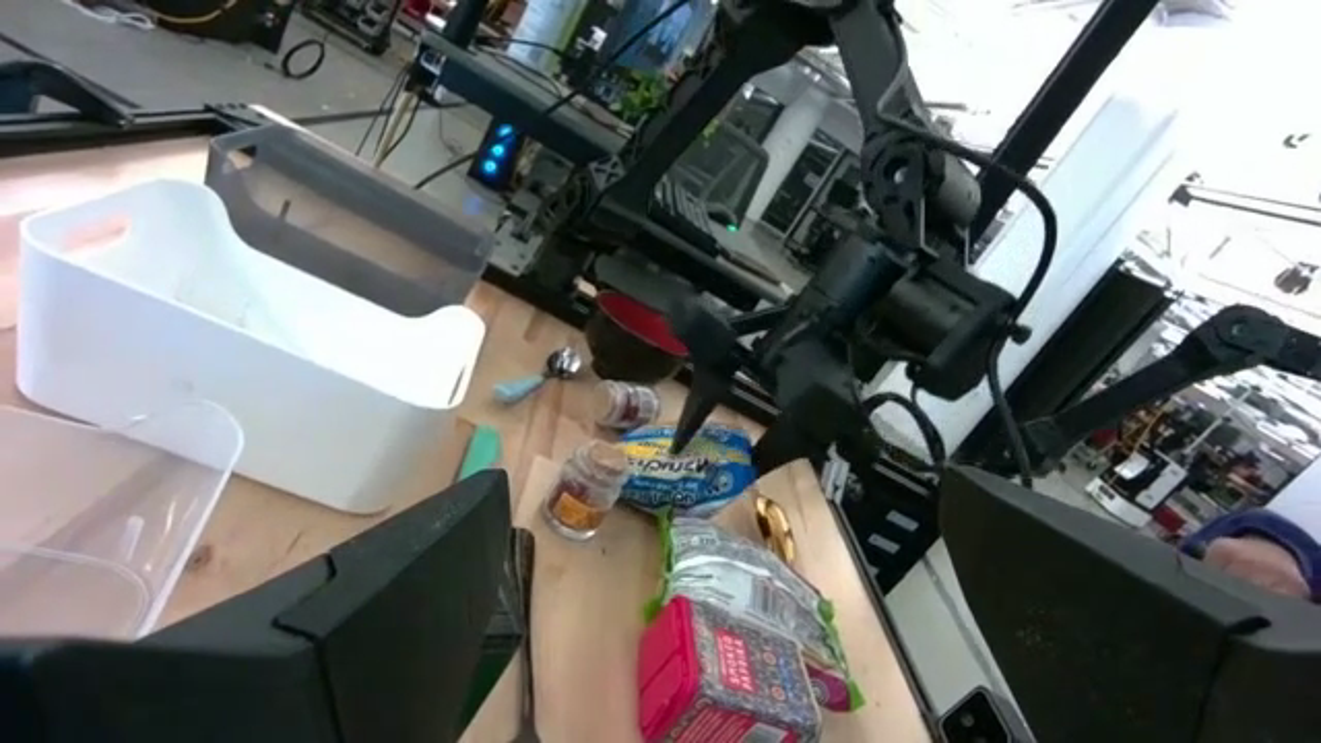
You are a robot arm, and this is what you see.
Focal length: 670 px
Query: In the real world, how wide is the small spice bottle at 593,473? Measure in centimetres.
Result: around 3.8 centimetres
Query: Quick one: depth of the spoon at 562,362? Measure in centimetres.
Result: around 62.8 centimetres
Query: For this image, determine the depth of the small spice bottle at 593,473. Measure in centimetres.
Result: around 41.9 centimetres
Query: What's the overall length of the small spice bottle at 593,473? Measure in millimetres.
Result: around 65 millimetres
